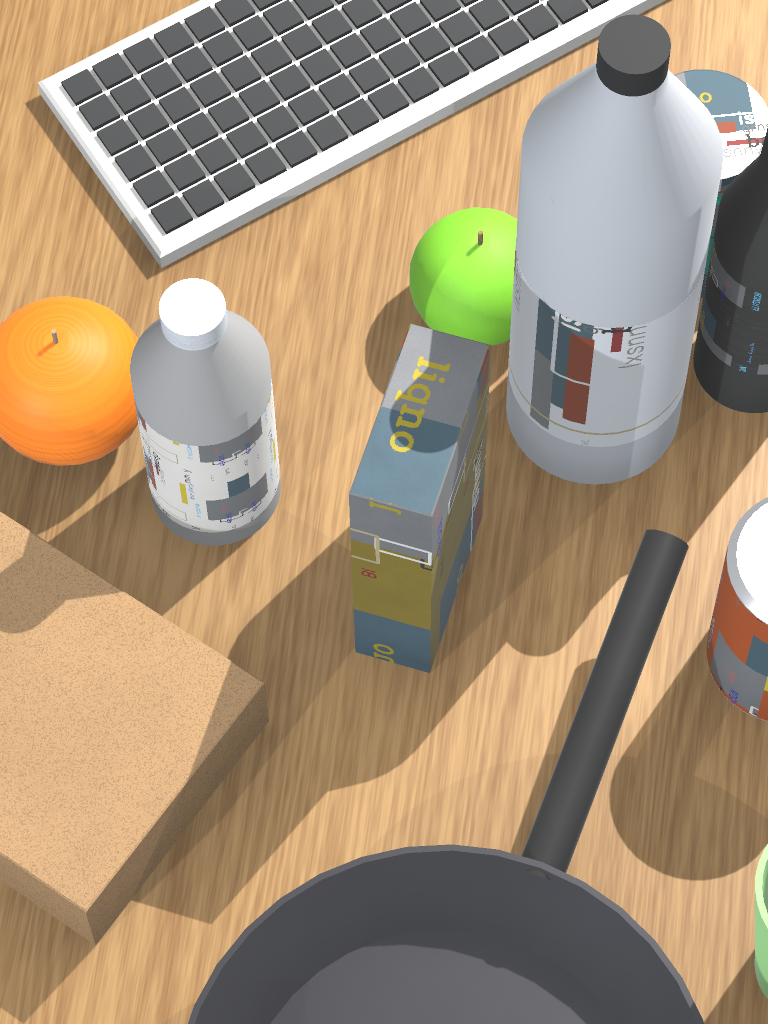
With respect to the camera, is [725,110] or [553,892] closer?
[553,892]

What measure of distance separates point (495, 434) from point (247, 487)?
14.3 cm

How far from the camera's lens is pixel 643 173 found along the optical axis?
123.9 cm

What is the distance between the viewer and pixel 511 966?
4.420 ft

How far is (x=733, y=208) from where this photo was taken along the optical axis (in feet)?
4.453

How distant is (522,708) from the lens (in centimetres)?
141.0

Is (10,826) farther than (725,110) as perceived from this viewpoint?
No

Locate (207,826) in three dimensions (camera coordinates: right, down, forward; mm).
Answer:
(-84, 149, 1384)

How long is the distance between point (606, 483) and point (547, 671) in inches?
4.22

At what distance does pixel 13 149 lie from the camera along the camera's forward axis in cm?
155.7

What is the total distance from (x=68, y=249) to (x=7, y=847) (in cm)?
35.2

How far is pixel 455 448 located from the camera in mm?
1281

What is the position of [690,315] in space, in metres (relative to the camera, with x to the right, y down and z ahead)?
(0.142, -0.091, 1.356)

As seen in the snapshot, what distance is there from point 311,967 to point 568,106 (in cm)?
41.0

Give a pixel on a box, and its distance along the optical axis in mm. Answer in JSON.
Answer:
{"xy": [419, 496], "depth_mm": 1270}

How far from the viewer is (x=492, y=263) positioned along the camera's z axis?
1.448m

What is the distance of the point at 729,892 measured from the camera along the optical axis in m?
1.367

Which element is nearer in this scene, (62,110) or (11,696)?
(11,696)
